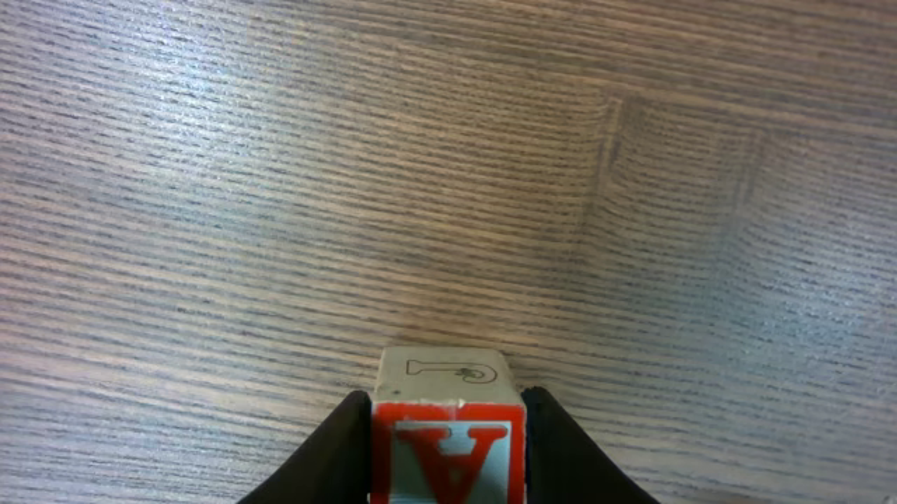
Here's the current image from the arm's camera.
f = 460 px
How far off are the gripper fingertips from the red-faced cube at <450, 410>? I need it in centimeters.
1.5cm
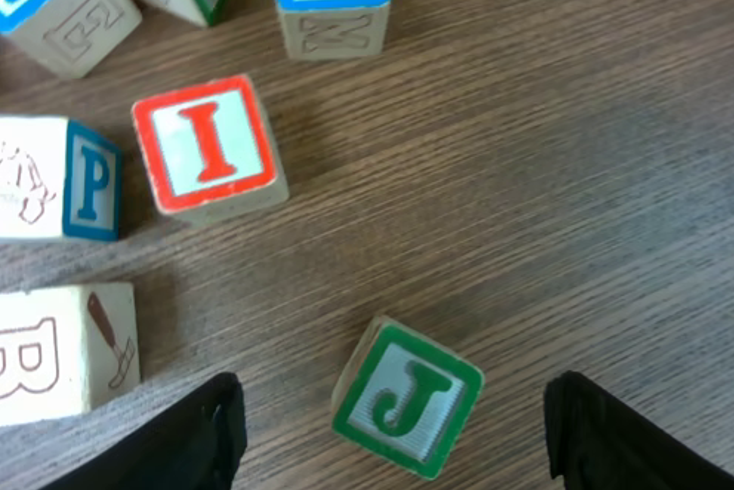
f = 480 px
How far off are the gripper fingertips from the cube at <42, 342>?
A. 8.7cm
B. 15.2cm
A
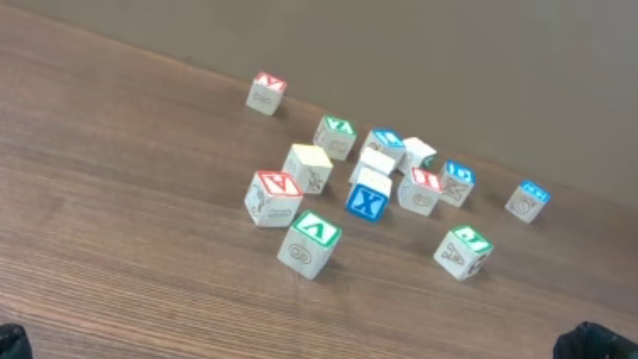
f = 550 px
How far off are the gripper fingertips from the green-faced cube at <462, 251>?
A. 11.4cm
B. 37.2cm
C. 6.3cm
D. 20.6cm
B
